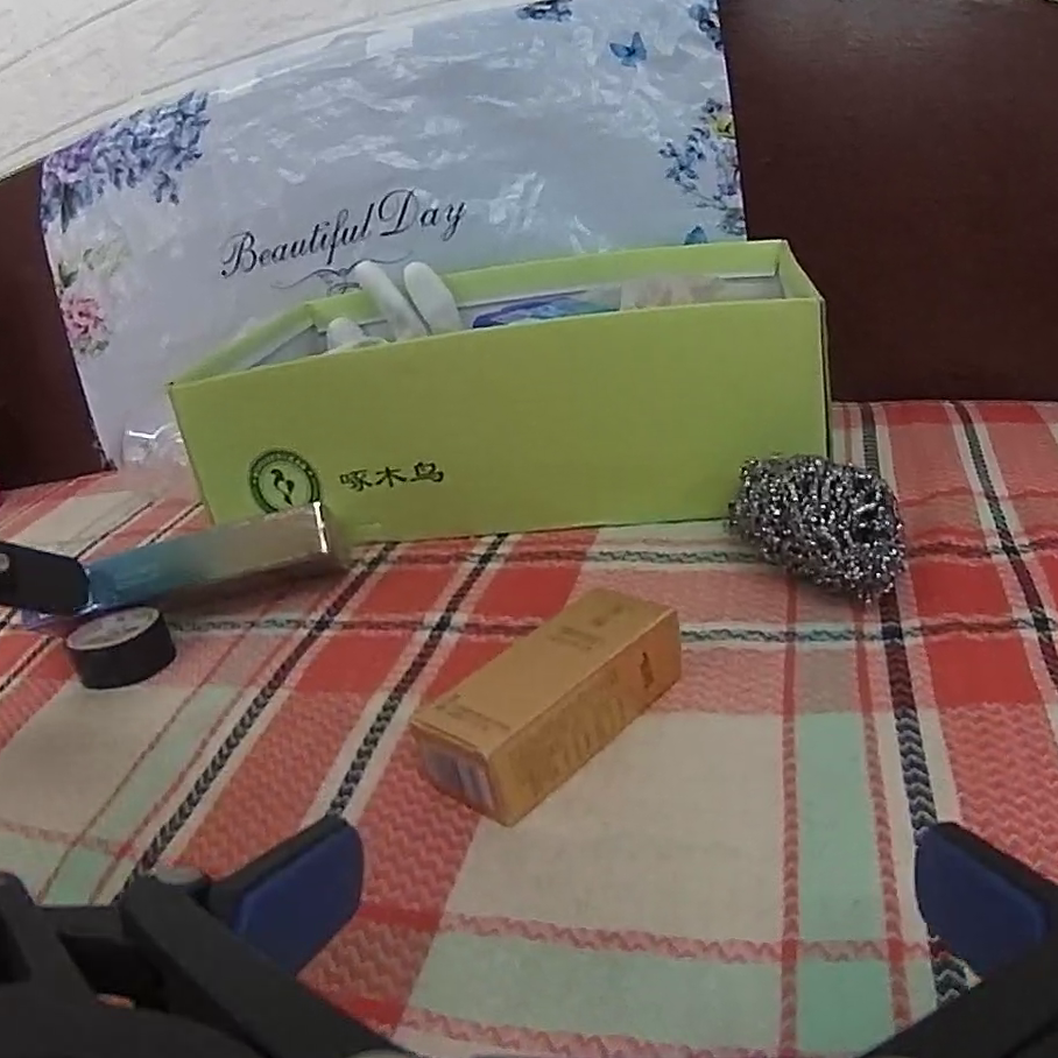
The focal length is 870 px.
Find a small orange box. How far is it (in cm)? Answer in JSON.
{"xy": [549, 700], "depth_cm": 21.8}
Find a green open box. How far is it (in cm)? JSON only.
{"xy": [517, 444], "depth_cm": 33.4}
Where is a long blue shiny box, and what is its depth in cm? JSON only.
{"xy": [226, 561], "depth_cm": 30.6}
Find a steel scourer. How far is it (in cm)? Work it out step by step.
Location: (817, 523)
Edges: (802, 580), (841, 463)
Apparent span = √((841 - 802)² + (580 - 463)²) = 123 px
Physical span ≈ 4.3 cm
Distance = focal length × physical span / apparent span = 870 × 4.3 / 123 = 30.4 cm
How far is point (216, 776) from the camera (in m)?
0.237
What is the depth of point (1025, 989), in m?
0.066
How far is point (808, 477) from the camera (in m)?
0.288
